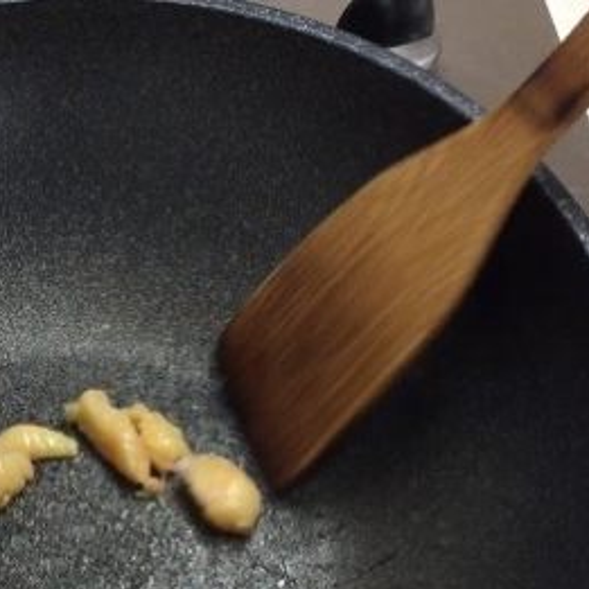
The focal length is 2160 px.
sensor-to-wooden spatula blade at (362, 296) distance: 520 millimetres.
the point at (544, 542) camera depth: 496 millimetres.
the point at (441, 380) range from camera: 534 millimetres.
